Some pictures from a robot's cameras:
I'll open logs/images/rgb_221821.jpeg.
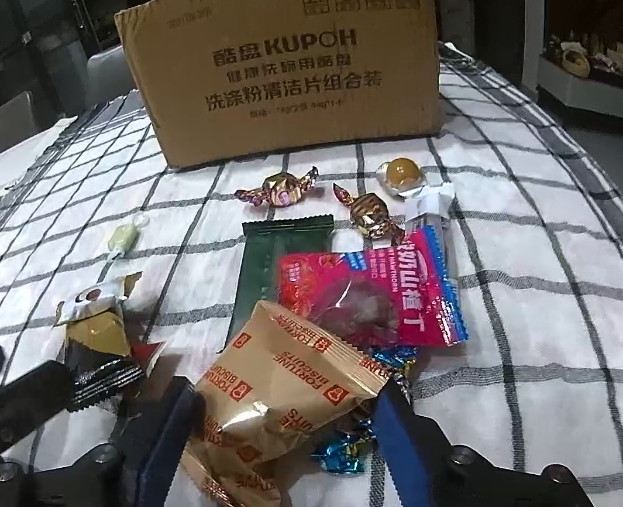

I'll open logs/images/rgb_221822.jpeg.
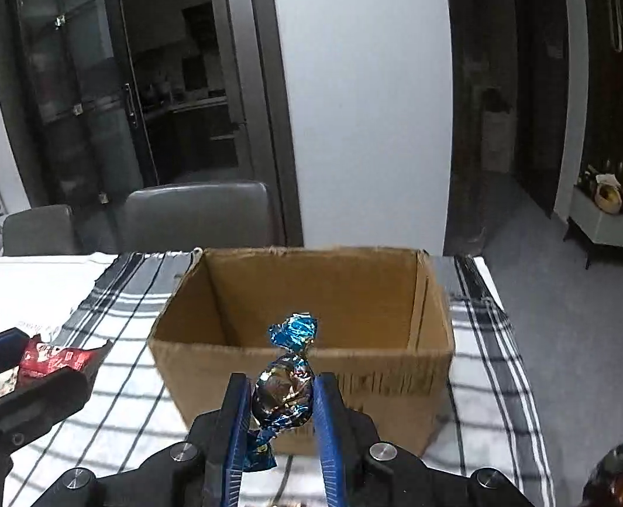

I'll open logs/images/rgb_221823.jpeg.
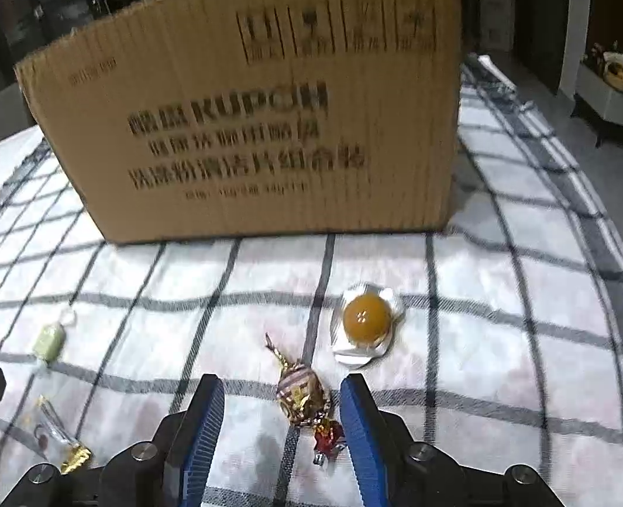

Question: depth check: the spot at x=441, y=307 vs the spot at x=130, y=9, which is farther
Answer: the spot at x=441, y=307

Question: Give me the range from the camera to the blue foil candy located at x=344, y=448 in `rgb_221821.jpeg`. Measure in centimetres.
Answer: 11.8 cm

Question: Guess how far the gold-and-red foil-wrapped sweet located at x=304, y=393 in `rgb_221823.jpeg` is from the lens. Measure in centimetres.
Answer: 14.2 cm

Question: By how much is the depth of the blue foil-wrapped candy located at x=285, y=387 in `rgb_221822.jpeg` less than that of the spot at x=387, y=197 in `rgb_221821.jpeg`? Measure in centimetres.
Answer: 12.1 cm

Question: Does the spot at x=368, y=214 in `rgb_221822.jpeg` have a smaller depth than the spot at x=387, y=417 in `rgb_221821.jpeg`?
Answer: no

